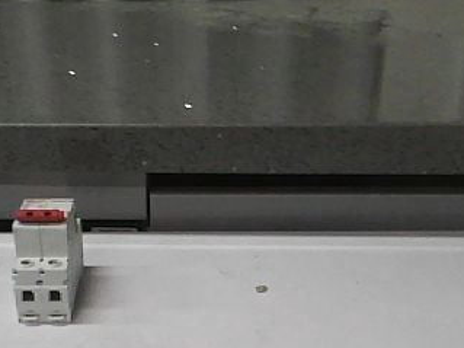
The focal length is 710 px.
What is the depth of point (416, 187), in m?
0.581
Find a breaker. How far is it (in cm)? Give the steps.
Location: (45, 264)
Edge pixels: (48, 198), (48, 323)
Size in pixels = 323 - 198 = 125 px
True size ~ 8.4 cm
Distance from the camera = focal length * true size / size in pixels = 710 * 8.4 / 125 = 47.7 cm
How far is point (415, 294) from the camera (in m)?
0.503
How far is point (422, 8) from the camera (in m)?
0.981
